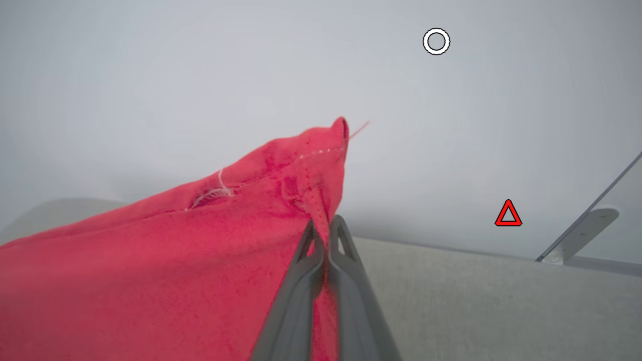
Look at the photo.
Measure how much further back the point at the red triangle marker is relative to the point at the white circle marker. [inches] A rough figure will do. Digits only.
5
